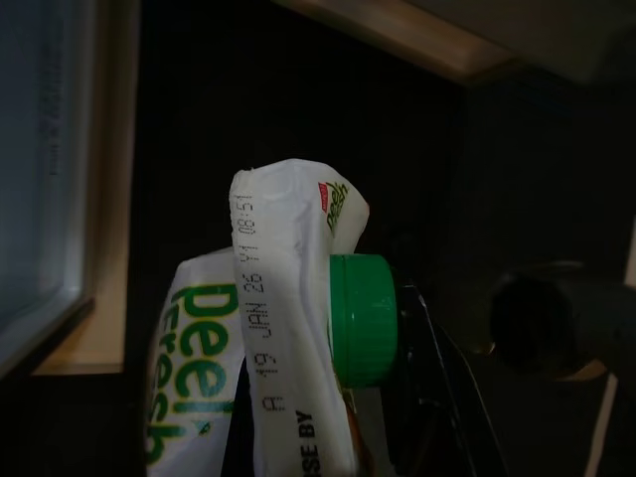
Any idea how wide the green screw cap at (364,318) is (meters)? 0.012 meters.
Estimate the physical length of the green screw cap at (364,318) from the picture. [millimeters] 25 millimeters.
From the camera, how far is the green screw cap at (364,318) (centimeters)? 7.3 centimeters.
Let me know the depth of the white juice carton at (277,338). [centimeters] 6.8 centimeters.
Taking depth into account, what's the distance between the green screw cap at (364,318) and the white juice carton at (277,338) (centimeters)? 1.6 centimeters.
